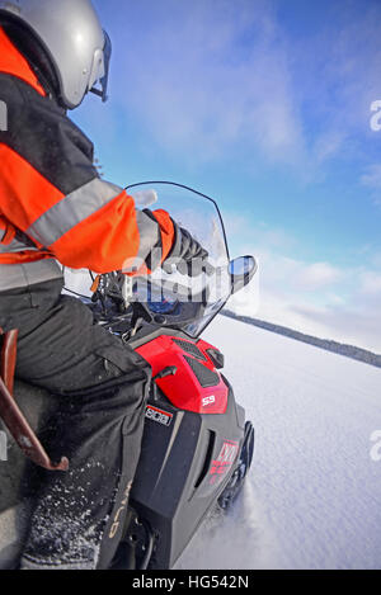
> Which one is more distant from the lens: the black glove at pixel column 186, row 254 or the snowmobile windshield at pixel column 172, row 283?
That's the snowmobile windshield.
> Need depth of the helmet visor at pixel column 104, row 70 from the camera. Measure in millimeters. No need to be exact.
It's roughly 992 mm from the lens.
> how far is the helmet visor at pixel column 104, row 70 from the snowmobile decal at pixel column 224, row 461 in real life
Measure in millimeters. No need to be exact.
That's roughly 1139 mm.
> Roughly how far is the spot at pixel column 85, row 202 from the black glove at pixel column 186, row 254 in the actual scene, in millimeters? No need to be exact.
I get 326 mm.
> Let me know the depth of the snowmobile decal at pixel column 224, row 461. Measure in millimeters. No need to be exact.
It's about 1016 mm away.
